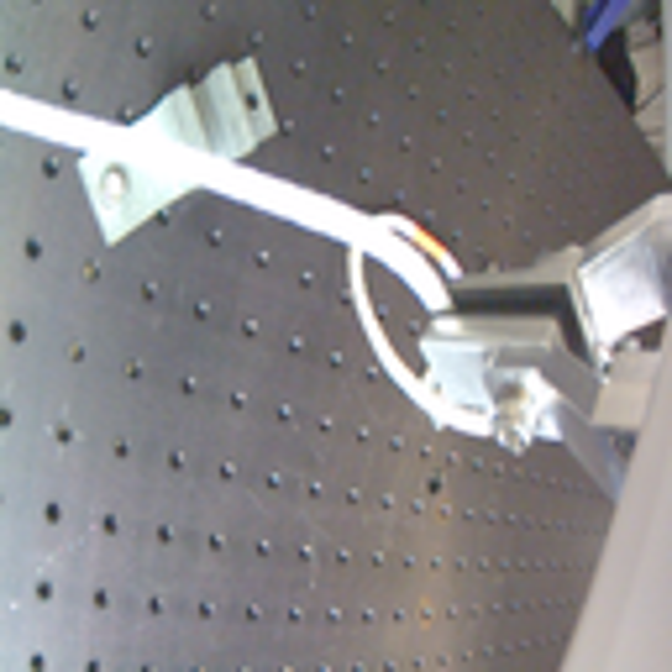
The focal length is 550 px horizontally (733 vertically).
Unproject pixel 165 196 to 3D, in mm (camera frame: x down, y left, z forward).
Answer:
(-43, 69, 220)

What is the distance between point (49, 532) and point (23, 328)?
0.062m

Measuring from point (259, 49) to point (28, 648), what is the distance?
224 mm

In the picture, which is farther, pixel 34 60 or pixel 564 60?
pixel 564 60

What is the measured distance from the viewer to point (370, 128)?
28.8 cm

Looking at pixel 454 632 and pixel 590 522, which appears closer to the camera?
pixel 454 632

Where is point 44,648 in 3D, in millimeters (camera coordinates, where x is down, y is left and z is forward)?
(97, 118, 194)

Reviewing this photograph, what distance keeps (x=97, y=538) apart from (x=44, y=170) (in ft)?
0.374

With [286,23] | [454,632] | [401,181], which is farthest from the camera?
[454,632]

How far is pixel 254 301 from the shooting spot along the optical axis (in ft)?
0.820

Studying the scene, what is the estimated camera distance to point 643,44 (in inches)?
66.95

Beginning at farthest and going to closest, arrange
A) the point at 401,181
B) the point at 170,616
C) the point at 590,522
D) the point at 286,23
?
1. the point at 590,522
2. the point at 401,181
3. the point at 286,23
4. the point at 170,616

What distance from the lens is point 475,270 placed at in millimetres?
343

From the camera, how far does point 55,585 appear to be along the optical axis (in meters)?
0.197

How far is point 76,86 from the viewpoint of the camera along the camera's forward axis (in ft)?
0.652

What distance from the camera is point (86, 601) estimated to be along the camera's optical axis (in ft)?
0.673

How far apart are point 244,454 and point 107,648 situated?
0.091m

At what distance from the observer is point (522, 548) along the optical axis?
0.385m

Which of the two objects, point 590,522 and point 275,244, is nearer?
point 275,244

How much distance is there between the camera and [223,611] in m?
0.243

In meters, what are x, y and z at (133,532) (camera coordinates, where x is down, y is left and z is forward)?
(0.063, 0.083, 0.218)

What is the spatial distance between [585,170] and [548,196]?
6.9 cm

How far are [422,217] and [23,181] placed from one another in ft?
0.696
